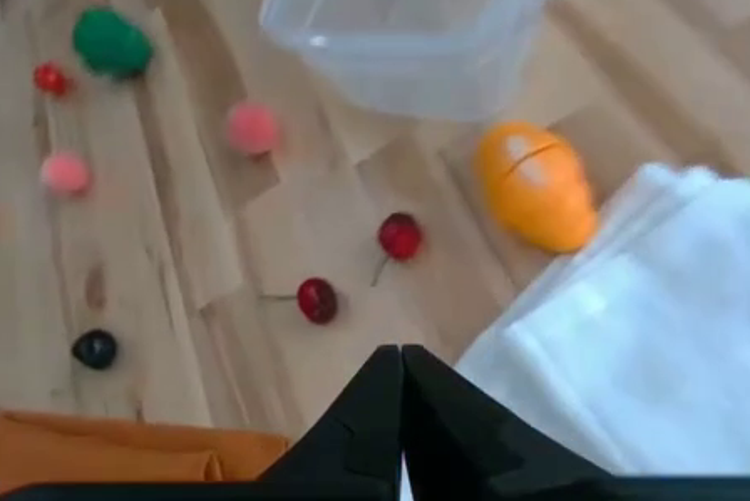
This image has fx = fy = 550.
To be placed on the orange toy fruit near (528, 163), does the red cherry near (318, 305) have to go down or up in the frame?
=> Up.
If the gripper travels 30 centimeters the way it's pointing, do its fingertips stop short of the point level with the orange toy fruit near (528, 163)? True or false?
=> False.
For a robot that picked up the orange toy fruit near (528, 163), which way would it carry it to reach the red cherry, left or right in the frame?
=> Left.
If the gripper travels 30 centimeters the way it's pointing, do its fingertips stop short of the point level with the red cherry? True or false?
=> False.
